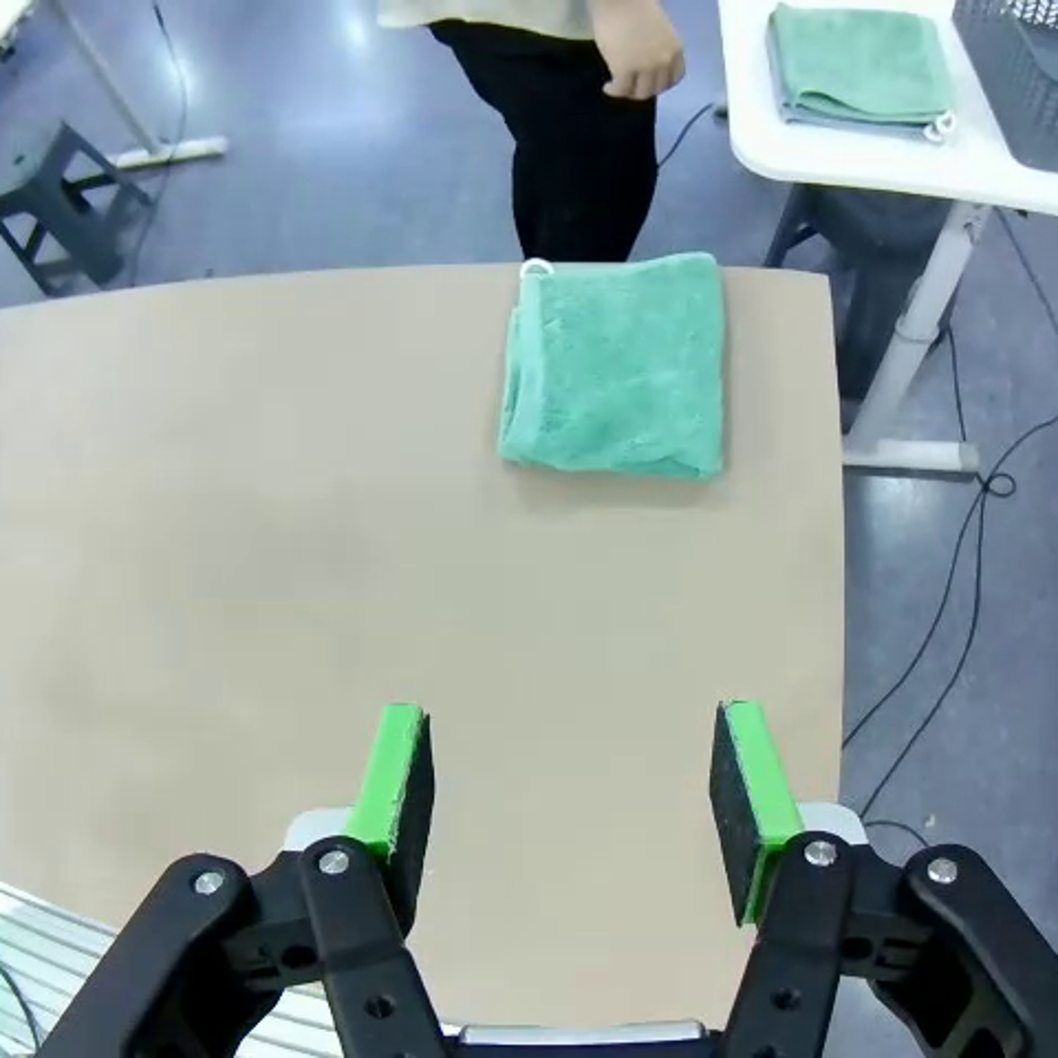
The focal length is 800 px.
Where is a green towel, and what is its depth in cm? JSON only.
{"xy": [616, 347], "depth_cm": 60.5}
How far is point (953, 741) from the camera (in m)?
1.273
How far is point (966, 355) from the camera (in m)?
1.503
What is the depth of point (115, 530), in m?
0.639
